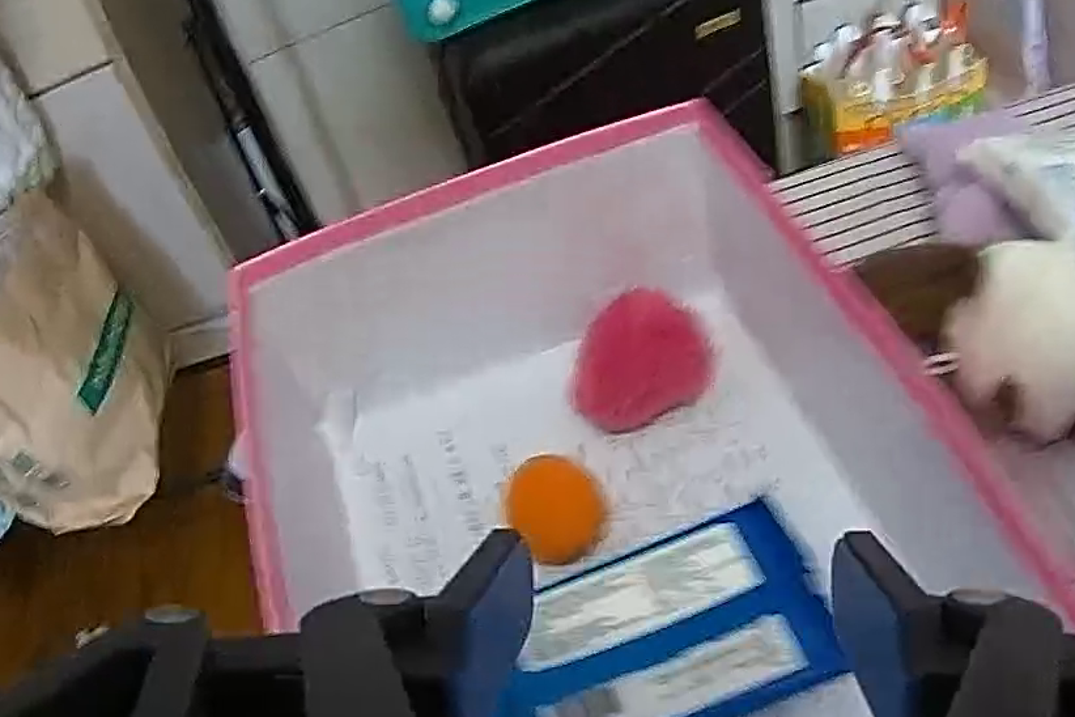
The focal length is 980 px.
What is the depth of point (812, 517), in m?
0.38
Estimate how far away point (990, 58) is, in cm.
135.8
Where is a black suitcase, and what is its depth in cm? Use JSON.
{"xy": [663, 29], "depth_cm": 99.2}
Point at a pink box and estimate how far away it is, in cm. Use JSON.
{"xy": [402, 348], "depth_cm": 42.4}
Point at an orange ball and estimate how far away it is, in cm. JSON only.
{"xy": [553, 501], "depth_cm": 35.9}
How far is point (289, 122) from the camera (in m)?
1.12
